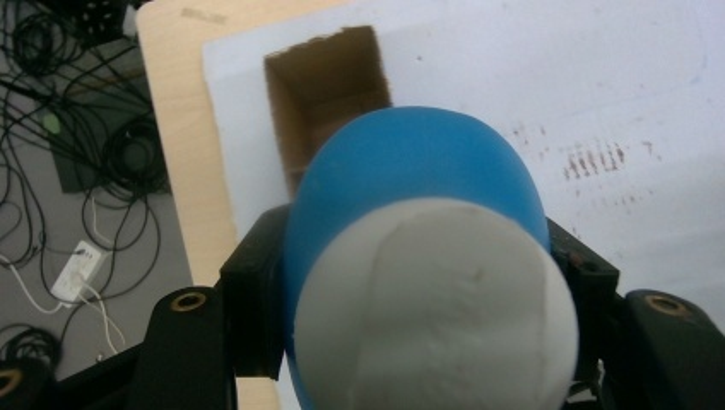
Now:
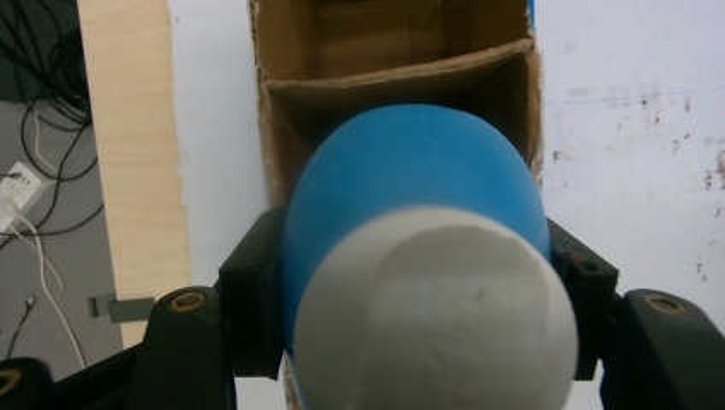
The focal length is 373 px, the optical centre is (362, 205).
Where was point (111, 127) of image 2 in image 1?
[186, 199]
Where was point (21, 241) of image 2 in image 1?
[88, 307]
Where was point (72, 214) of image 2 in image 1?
[128, 277]
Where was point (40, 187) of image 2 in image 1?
[100, 258]
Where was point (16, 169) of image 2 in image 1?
[80, 247]
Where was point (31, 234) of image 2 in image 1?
[96, 300]
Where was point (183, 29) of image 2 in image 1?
[226, 133]
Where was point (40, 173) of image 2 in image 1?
[99, 247]
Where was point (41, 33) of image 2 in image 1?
[94, 135]
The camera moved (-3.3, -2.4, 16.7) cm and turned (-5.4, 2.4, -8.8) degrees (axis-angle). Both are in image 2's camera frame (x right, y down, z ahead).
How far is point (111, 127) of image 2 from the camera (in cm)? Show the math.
In image 1: (186, 199)
Lens distortion: small
Corrected for the turn = (186, 199) rotated by (5.4, -2.4, 8.8) degrees = (171, 134)
Parallax in x = 171 − 111 = 60 px
Pixels from centre = 171 − 362 = -191 px
Depth = (focal length × move right − pixels from centre × move ahead) ÷ parallax = (373 × (-3.3) − (-191) × 16.7) ÷ 60 = (-1230.9 − (-3189.7)) ÷ 60 = 1958.8 ÷ 60 = 32.6 cm
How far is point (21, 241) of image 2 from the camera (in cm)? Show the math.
In image 1: (88, 307)
Lens distortion: small
Corrected for the turn = (88, 307) rotated by (5.4, -2.4, 8.8) degrees = (58, 228)
Parallax in x = 58 − 21 = 37 px
Pixels from centre = 58 − 362 = -304 px
Depth = (focal length × move right − pixels from centre × move ahead) ÷ parallax = (373 × (-3.3) − (-304) × 16.7) ÷ 37 = (-1230.9 − (-5076.8)) ÷ 37 = 3845.9 ÷ 37 = 103.9 cm
